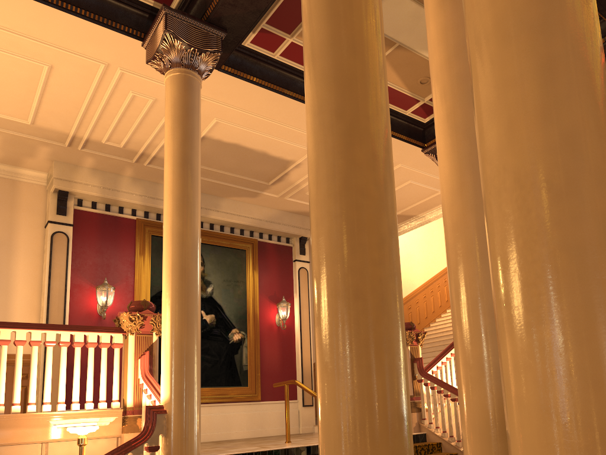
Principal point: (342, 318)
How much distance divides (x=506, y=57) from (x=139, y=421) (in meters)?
5.24

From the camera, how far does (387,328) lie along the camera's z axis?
6.06ft

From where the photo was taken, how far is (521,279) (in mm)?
1248

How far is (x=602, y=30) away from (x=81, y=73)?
6312 millimetres

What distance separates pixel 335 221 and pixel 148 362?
4264 mm

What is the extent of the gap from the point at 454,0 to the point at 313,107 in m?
1.21

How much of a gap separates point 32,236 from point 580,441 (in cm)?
969

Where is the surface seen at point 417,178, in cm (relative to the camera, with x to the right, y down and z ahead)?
(141, -275, 1007)

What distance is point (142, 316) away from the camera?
18.7ft

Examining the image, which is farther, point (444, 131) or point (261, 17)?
point (261, 17)

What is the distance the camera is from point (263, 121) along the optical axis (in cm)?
778

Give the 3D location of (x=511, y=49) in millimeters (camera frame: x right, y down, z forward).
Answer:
(422, -695, 1328)

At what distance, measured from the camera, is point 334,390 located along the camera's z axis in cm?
181

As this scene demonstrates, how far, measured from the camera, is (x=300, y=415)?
11003mm

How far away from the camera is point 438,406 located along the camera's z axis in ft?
28.4

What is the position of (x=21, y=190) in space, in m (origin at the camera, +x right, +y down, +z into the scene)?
(-5.49, -2.18, 8.71)

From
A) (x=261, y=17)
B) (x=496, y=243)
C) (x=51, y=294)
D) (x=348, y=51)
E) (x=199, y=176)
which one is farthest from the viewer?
(x=51, y=294)

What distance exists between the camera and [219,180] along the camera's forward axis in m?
9.61

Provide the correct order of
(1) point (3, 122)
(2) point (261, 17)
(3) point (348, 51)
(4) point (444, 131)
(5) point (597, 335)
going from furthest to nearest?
(1) point (3, 122) → (2) point (261, 17) → (4) point (444, 131) → (3) point (348, 51) → (5) point (597, 335)

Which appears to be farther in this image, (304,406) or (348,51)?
(304,406)

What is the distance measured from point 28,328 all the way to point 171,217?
1.83 meters

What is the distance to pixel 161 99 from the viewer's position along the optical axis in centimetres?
712

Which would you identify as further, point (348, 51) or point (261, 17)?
point (261, 17)
